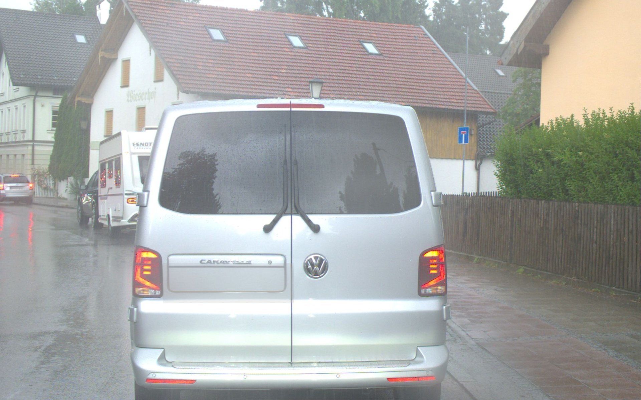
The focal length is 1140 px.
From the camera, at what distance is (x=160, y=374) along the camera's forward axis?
6.19 m

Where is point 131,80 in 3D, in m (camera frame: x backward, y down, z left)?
(-53.78, -5.38, 8.81)

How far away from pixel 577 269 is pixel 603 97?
25.1 feet

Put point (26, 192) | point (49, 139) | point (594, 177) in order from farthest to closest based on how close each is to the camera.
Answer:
point (49, 139) → point (26, 192) → point (594, 177)

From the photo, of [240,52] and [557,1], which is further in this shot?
[240,52]

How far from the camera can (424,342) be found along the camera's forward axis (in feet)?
20.6

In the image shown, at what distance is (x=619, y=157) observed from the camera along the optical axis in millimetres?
14177

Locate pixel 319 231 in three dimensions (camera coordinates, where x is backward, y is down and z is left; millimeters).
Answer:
(-6229, 191, -8)

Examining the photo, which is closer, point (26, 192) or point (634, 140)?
point (634, 140)

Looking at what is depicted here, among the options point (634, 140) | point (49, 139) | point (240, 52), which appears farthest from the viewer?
point (49, 139)

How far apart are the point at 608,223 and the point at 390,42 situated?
41329 millimetres

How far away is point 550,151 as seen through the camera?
16.4 m

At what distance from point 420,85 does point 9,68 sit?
38844 mm

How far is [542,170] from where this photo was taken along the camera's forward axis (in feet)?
55.2

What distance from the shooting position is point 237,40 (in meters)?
50.6

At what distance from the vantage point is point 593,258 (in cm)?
1459

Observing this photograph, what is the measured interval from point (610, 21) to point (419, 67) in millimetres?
31872

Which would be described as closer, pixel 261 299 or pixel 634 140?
pixel 261 299

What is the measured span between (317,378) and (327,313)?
1.18 ft

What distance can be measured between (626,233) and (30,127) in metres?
63.5

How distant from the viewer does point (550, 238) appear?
16216mm

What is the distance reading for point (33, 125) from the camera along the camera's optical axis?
236 ft

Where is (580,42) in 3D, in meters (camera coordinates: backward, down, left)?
(-22.38, -3.00, -5.12)
